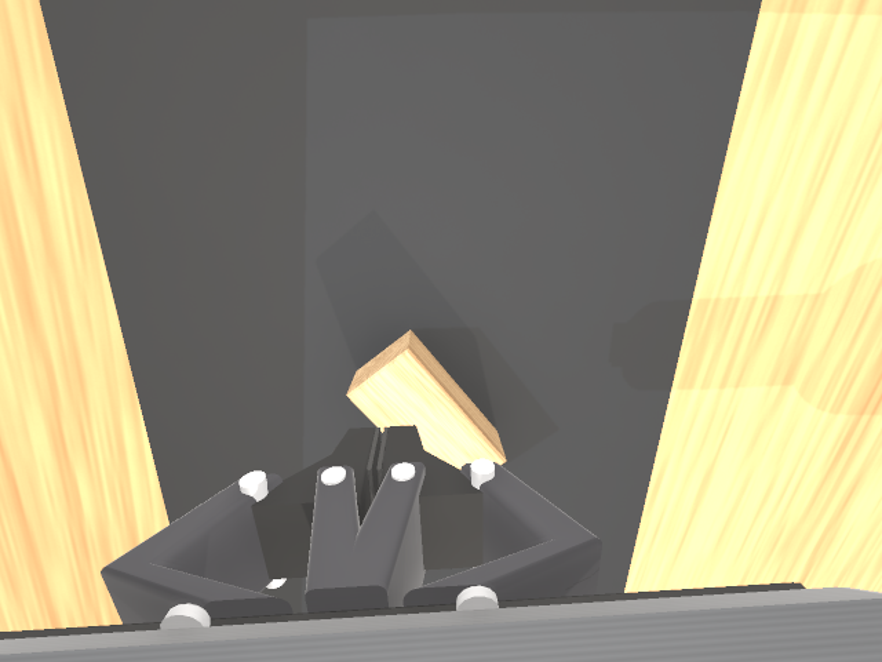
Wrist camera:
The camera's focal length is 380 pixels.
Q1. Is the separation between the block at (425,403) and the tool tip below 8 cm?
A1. Yes.

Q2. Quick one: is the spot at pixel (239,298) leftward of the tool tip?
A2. Yes.

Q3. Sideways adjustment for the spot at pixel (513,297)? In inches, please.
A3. Right 1.9 in.

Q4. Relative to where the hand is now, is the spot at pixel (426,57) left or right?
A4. Right.

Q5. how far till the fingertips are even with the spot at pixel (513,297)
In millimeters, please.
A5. 79 mm.

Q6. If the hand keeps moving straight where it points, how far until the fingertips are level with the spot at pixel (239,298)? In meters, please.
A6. 0.079 m.

